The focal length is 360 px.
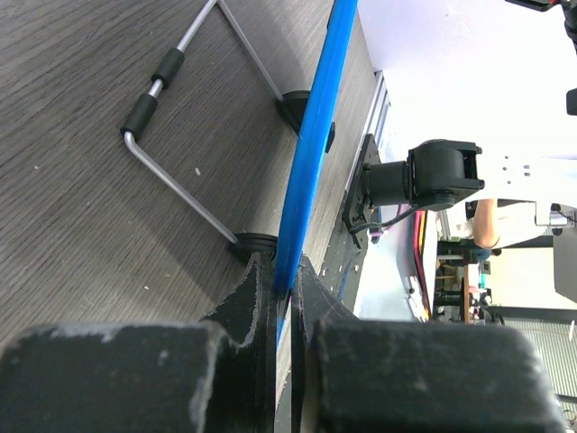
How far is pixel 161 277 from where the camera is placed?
206mm

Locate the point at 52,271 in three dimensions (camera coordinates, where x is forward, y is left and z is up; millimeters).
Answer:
(155, 105, -24)

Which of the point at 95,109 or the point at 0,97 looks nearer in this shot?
the point at 0,97

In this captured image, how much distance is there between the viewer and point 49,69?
6.33 inches

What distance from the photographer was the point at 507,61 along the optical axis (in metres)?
0.64

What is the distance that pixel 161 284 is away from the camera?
0.21 m

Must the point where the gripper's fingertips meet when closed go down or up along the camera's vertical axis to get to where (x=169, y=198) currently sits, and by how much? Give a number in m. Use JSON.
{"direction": "up", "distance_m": 0.030}

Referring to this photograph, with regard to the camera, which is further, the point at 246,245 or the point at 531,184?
the point at 531,184

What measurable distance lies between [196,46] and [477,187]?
355mm

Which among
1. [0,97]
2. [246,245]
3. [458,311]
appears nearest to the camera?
[0,97]

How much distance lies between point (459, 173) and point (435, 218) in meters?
0.60

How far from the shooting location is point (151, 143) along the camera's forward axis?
0.21 metres

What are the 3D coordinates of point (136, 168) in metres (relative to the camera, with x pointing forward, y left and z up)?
(0.197, 0.086, 0.028)

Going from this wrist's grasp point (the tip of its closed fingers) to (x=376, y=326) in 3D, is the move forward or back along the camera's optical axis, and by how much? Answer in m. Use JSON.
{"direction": "back", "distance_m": 0.115}

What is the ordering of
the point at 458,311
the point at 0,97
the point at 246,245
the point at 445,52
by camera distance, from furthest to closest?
the point at 458,311 → the point at 445,52 → the point at 246,245 → the point at 0,97

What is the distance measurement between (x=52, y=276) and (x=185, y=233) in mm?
81

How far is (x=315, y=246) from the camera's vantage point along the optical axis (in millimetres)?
382

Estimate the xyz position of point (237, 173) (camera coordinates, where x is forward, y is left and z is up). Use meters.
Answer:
(0.276, 0.040, 0.035)

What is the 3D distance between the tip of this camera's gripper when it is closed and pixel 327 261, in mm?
260

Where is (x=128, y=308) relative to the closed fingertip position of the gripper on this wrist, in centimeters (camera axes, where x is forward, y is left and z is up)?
(3.6, 8.1, -2.9)

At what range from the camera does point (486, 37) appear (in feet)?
2.00

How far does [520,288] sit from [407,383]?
411.7 cm

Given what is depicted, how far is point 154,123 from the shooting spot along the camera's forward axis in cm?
21.0

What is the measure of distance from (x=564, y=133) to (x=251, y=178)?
774mm

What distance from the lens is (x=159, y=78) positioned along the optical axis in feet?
0.70

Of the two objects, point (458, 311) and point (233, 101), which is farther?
point (458, 311)

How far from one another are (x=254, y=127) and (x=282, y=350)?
0.19m
